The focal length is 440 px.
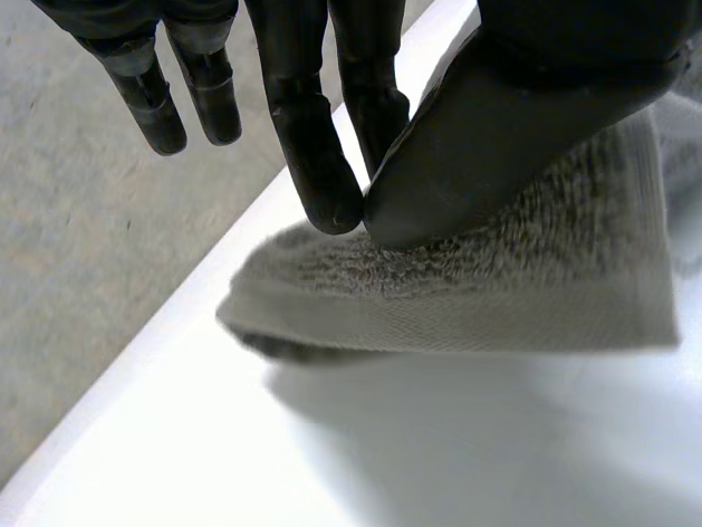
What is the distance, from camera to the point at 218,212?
0.618 meters

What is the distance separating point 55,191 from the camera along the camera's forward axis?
515 millimetres

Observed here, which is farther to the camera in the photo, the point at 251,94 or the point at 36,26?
the point at 251,94

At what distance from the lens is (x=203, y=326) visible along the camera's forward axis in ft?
1.554

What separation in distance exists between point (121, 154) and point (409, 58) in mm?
425

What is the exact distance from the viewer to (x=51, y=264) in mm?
519

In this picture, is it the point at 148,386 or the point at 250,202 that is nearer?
the point at 148,386

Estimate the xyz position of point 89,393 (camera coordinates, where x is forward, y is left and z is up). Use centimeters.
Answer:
(53.7, 32.3, -16.1)

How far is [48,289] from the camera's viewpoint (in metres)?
0.519

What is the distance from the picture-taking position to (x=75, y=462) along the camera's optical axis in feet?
1.442

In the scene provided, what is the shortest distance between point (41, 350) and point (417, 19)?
768 millimetres

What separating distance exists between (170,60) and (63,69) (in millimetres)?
122

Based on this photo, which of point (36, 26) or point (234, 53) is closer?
point (36, 26)

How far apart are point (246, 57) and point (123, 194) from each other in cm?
25.7

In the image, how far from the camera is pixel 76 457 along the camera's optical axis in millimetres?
447

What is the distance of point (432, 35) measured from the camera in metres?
0.671

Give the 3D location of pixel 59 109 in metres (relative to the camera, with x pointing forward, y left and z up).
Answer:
(0.510, 0.341, 0.180)

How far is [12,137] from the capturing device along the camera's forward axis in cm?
48.9

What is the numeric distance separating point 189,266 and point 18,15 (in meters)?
0.336

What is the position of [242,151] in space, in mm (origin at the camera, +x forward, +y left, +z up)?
(629, 155, 161)

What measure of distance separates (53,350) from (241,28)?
0.490 metres
